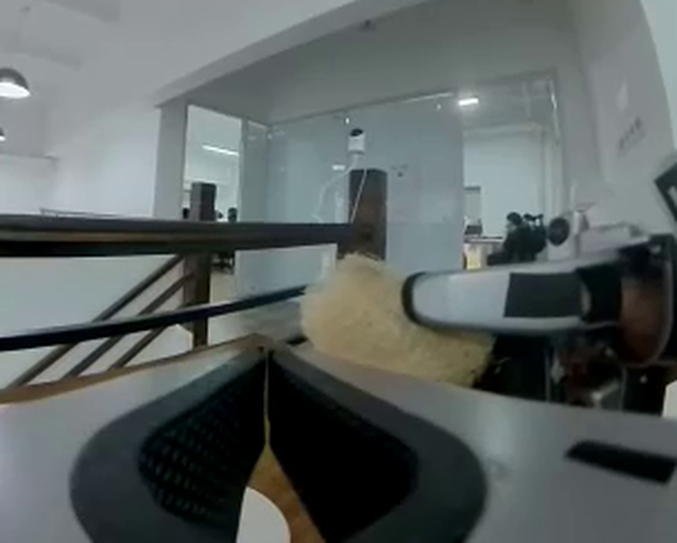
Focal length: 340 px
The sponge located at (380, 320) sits 0.17 m from the camera.
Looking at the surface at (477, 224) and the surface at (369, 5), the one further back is the surface at (477, 224).
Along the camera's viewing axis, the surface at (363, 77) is 3.22 m out.
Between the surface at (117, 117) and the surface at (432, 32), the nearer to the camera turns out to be the surface at (432, 32).
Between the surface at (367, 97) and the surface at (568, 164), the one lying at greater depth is the surface at (367, 97).
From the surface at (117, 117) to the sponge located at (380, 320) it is 4.42 m.
